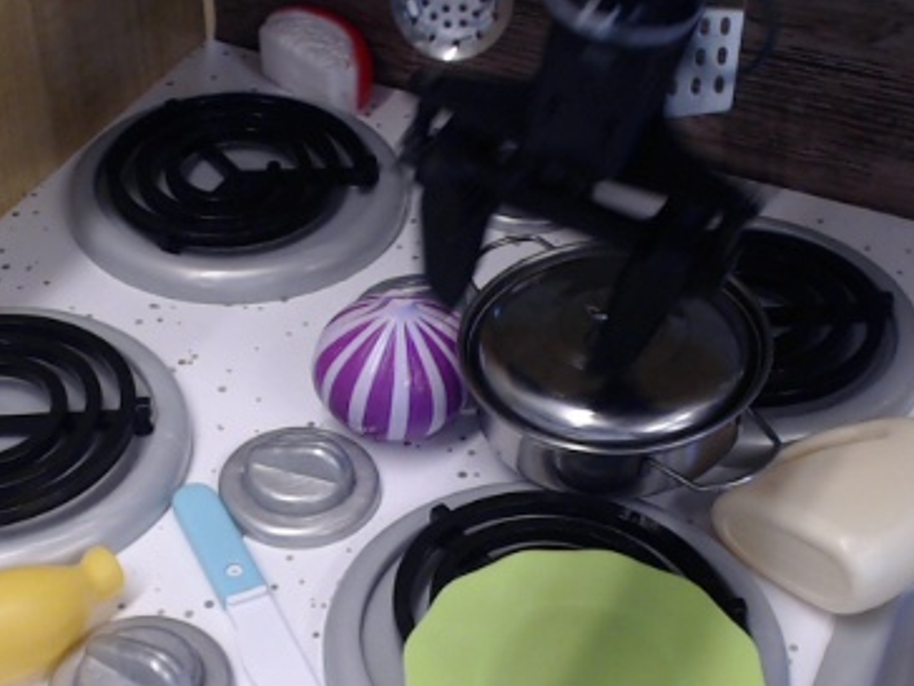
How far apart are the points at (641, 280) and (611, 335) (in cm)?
2.4
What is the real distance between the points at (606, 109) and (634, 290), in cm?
5.3
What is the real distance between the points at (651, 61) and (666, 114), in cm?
4.9
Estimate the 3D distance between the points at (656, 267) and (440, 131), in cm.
7.1
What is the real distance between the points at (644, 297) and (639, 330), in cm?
1.2
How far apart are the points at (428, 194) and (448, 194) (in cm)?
0.6
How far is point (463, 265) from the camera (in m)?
0.46
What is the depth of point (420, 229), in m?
0.44
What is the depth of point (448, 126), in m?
0.42
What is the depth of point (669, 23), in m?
0.37
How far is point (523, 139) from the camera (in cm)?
40.6
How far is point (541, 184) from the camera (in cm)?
42.4
